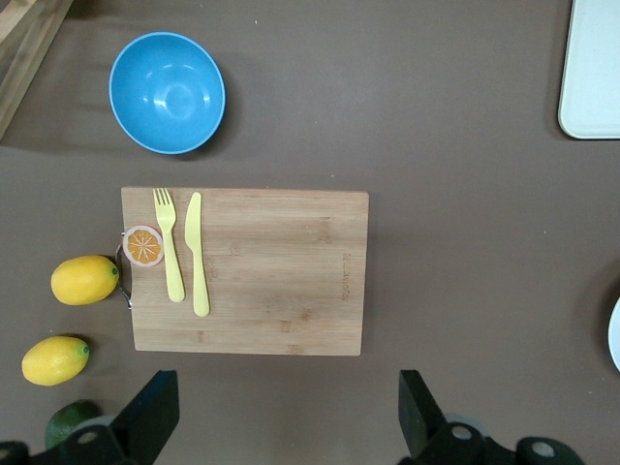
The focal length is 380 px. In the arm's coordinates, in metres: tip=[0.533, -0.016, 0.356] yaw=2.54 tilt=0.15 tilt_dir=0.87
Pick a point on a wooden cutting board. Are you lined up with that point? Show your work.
Wooden cutting board: at (285, 251)
Spot straight below the gripper: (309, 221)
Gap right in the image ≈ -0.033 m
Gap up in the image ≈ -0.041 m
Image right, in the arm's axes = (cos(yaw), sin(yaw)) = (cos(2.54), sin(2.54)) = (-0.824, 0.566)
Image up, in the arm's axes = (-sin(yaw), cos(yaw)) = (-0.566, -0.824)
Move = gap right × image right + gap up × image up = -0.033 × (-0.824, 0.566) + (-0.041) × (-0.566, -0.824) = (0.050, 0.015) m
Target = tip + move = (0.533, -0.016) + (0.050, 0.015) = (0.583, -0.001) m
Distance to move = √(0.050² + 0.015²) = 0.052 m
Lined up (within 0.02 m)? 0.052 ≥ 0.02, so no
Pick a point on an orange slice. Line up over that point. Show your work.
Orange slice: at (142, 242)
Spot straight below the gripper: (309, 221)
Gap right in the image ≈ -0.225 m
Gap up in the image ≈ -0.025 m
Image right, in the arm's axes = (cos(yaw), sin(yaw)) = (cos(2.54), sin(2.54)) = (-0.824, 0.566)
Image up, in the arm's axes = (-sin(yaw), cos(yaw)) = (-0.566, -0.824)
Move = gap right × image right + gap up × image up = -0.225 × (-0.824, 0.566) + (-0.025) × (-0.566, -0.824) = (0.200, -0.107) m
Target = tip + move = (0.533, -0.016) + (0.200, -0.107) = (0.733, -0.123) m
Distance to move = √(0.200² + (-0.107)²) = 0.227 m
Lined up before moving (within 0.02 m)? 0.227 ≥ 0.02, so no
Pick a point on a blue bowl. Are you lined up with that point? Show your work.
Blue bowl: at (167, 82)
Spot straight below the gripper: (309, 221)
Gap right in the image ≈ -0.173 m
Gap up in the image ≈ 0.178 m
Image right, in the arm's axes = (cos(yaw), sin(yaw)) = (cos(2.54), sin(2.54)) = (-0.824, 0.566)
Image up, in the arm's axes = (-sin(yaw), cos(yaw)) = (-0.566, -0.824)
Move = gap right × image right + gap up × image up = -0.173 × (-0.824, 0.566) + 0.178 × (-0.566, -0.824) = (0.042, -0.245) m
Target = tip + move = (0.533, -0.016) + (0.042, -0.245) = (0.575, -0.261) m
Distance to move = √(0.042² + (-0.245)²) = 0.249 m
Lined up (within 0.02 m)? 0.249 ≥ 0.02, so no
